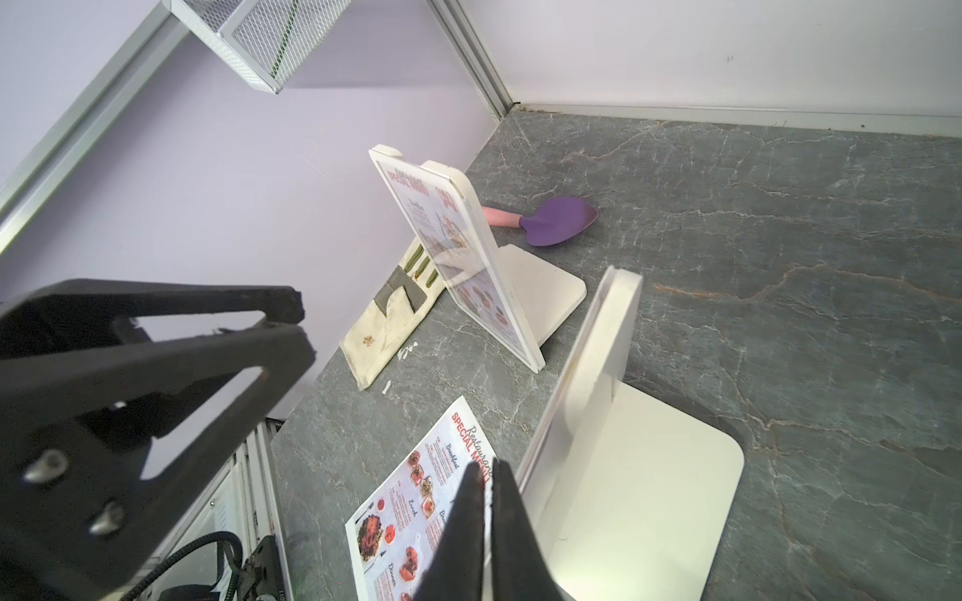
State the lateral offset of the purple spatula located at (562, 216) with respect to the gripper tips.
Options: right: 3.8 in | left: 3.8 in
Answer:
right: 3.8 in
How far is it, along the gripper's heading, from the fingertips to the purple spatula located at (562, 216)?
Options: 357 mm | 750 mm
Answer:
357 mm
